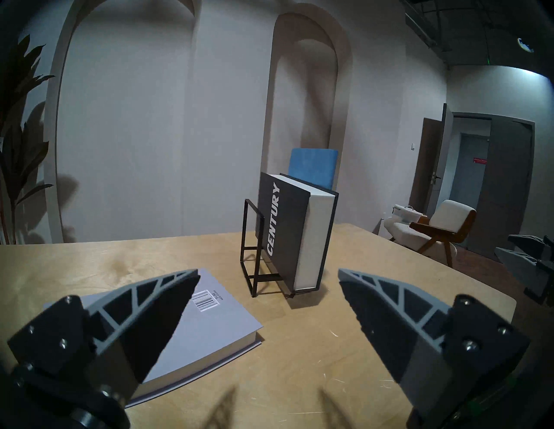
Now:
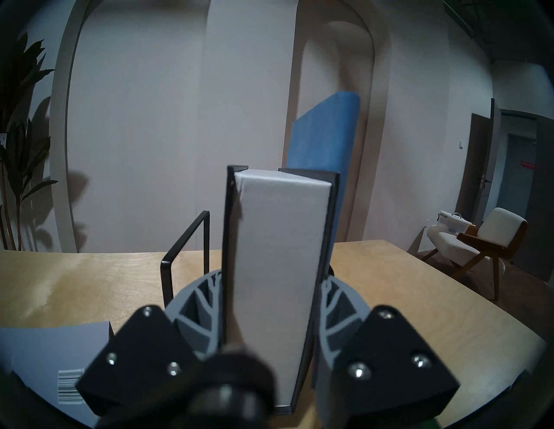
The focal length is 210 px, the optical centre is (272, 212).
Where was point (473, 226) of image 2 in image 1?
[425, 217]
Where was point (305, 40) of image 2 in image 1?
[278, 57]
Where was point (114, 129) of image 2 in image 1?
[104, 135]
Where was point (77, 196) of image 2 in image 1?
[66, 200]
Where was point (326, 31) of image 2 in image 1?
[296, 49]
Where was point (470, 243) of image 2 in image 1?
[422, 231]
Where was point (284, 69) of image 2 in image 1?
[262, 85]
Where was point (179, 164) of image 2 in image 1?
[166, 168]
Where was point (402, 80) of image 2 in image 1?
[361, 93]
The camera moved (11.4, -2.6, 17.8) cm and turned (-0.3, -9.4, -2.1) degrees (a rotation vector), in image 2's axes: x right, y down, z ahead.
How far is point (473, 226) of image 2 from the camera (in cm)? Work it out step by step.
Same point in image 1: (425, 217)
Lens distortion: too large to triangulate
Depth ≈ 176.6 cm
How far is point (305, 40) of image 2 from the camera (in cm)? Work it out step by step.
Same point in image 1: (278, 57)
Lens distortion: too large to triangulate
Depth ≈ 129.7 cm
